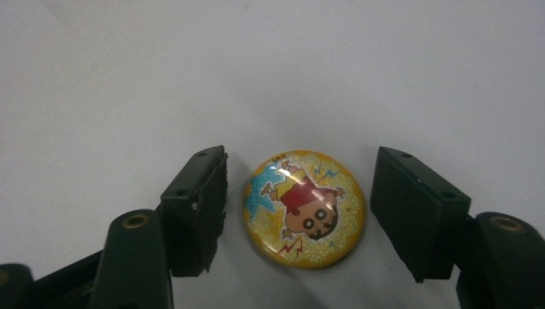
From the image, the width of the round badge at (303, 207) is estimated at 1.8 inches.
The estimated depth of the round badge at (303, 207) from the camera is 4.0 inches.
